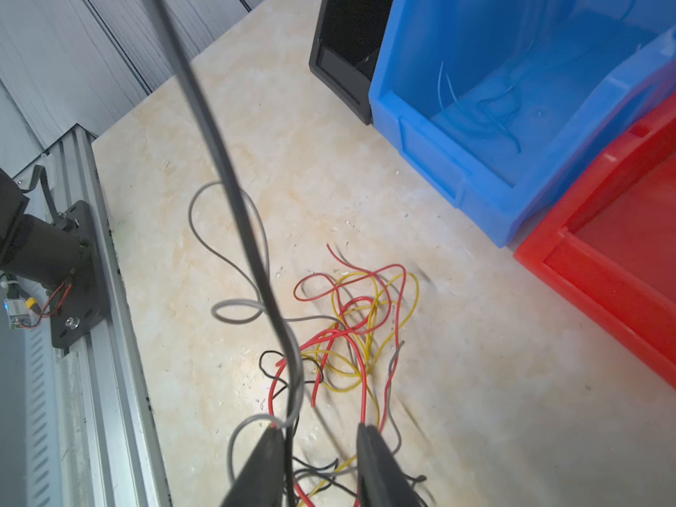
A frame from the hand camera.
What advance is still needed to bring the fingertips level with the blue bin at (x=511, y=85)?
I'd say 9.3 inches.
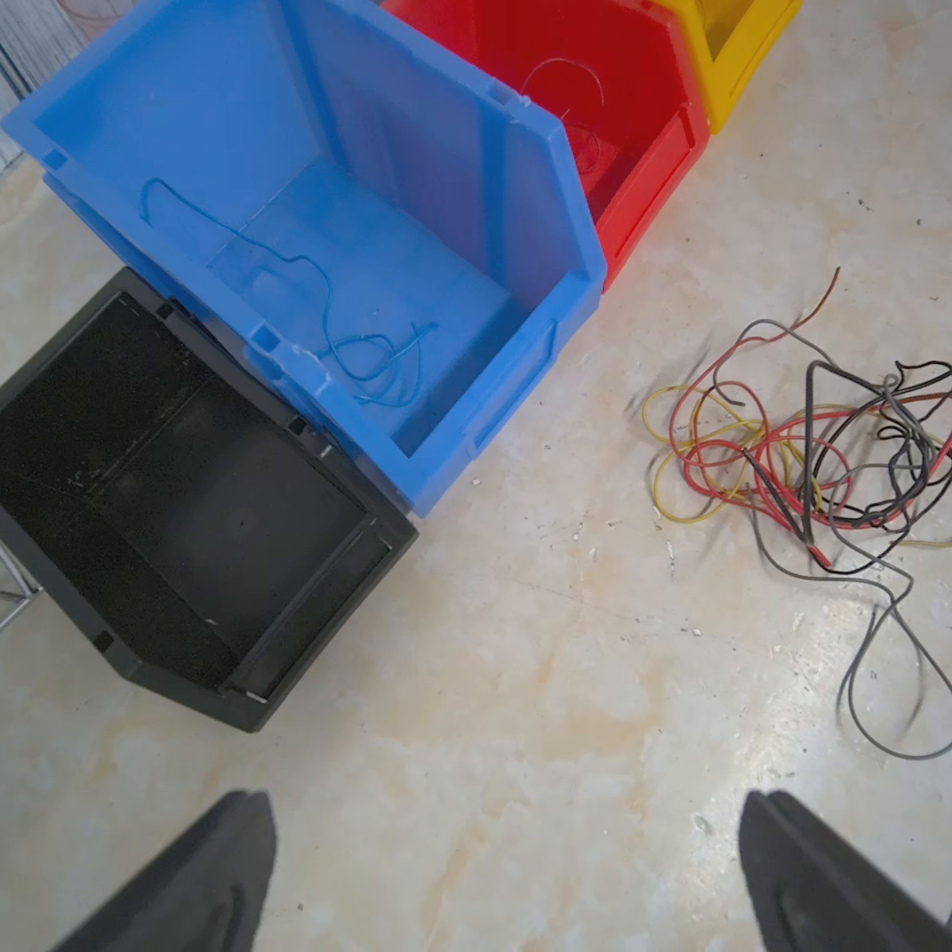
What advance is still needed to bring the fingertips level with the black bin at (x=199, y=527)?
I'd say 7.8 inches.
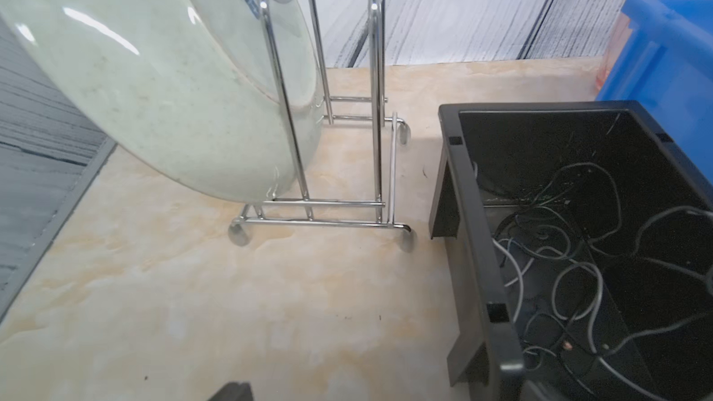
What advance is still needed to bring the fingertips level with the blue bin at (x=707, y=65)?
I'd say 3.8 inches.
